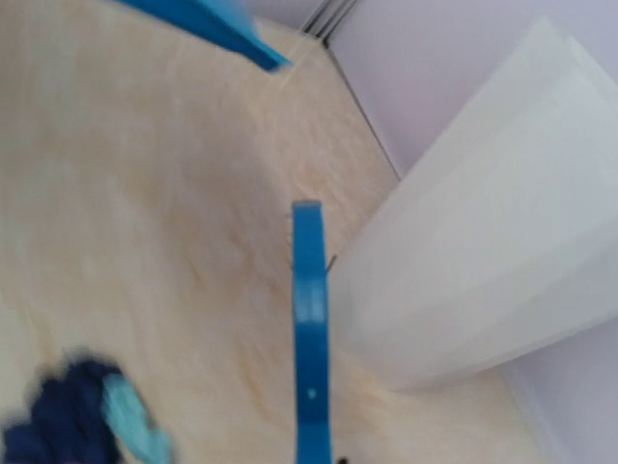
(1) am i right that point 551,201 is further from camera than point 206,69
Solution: no
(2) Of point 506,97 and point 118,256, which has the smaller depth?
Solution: point 506,97
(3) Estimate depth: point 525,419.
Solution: approximately 52.1 cm
